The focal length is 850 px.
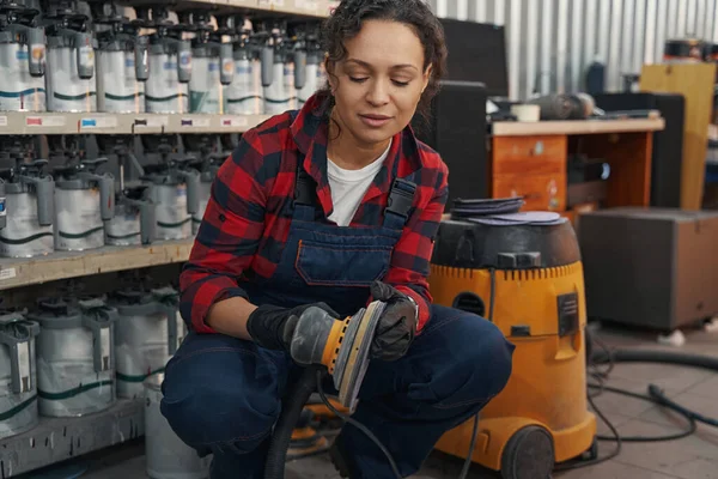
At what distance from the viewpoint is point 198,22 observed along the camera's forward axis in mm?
2541

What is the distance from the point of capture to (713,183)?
214 inches

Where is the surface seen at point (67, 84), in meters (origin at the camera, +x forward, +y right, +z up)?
(2.18, -0.75, 0.40)

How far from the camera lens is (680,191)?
4578 mm

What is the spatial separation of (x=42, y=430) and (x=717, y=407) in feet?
6.60

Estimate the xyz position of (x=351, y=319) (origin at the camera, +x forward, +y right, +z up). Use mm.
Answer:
(1479, -14, -139)

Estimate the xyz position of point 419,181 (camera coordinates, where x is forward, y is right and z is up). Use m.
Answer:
(1.82, 0.13, 0.12)

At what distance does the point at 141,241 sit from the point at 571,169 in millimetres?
2449

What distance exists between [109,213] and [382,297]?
1.03 m

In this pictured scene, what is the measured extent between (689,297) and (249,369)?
249 centimetres

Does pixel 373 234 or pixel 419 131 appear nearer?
pixel 373 234

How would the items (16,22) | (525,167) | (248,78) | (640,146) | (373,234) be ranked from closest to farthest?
1. (373,234)
2. (16,22)
3. (248,78)
4. (525,167)
5. (640,146)

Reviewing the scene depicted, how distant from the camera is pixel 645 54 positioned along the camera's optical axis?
6336mm

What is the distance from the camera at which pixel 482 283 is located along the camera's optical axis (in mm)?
2105

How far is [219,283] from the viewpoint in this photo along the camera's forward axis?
165 cm

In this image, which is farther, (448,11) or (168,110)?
(448,11)

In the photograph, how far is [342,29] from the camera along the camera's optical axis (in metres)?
1.60

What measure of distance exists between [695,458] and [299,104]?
1.57m

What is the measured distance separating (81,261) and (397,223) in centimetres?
88

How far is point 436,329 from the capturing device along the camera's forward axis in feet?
5.87

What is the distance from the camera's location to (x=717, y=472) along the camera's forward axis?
2.20m

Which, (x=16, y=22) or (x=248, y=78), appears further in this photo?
(x=248, y=78)

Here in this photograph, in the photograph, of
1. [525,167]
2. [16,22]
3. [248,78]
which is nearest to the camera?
[16,22]
